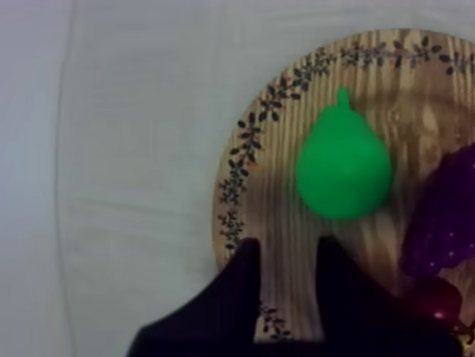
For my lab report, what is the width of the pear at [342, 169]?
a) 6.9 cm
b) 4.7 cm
a)
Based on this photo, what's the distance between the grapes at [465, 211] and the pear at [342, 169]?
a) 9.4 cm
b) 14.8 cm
a)
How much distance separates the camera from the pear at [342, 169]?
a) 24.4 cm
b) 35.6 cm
a)
